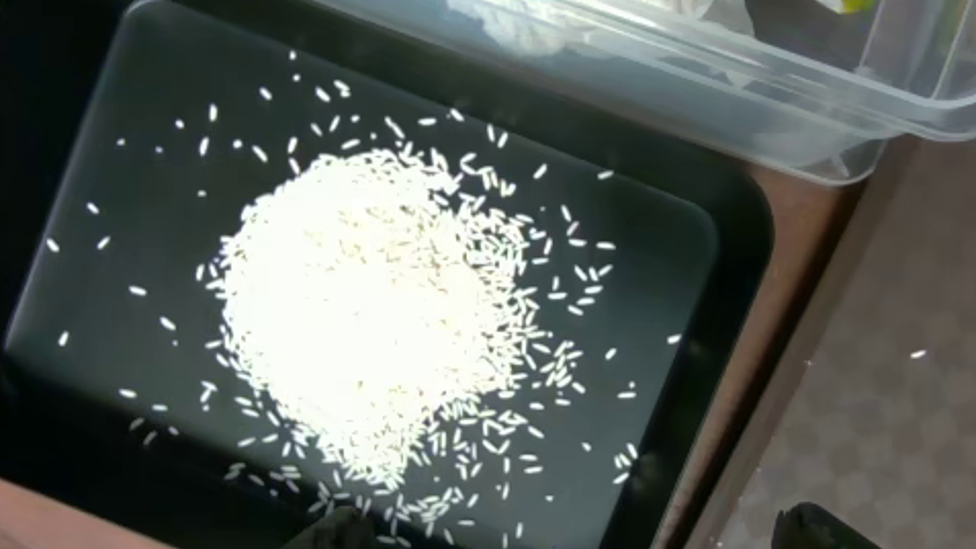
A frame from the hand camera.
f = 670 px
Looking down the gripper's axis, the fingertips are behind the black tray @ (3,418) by 14 centimetres.
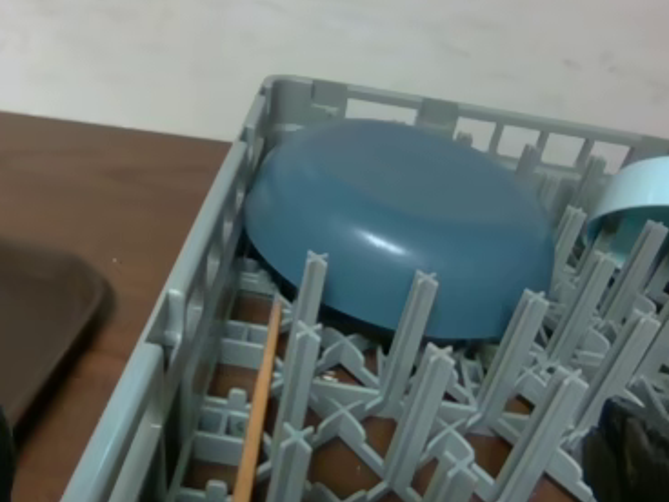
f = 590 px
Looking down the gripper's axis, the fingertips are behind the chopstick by 12 centimetres.
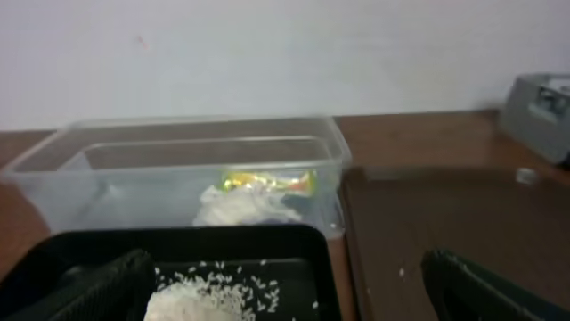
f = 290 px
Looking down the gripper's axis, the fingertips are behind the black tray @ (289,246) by 15 centimetres.
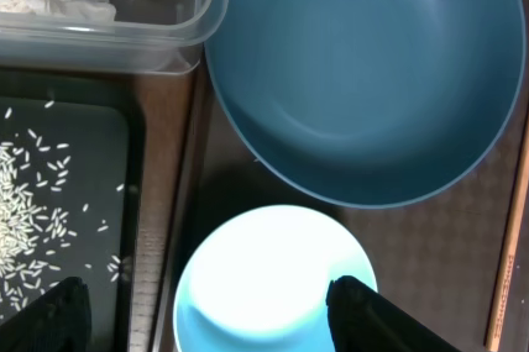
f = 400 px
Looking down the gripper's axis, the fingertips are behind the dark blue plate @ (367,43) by 22 centimetres.
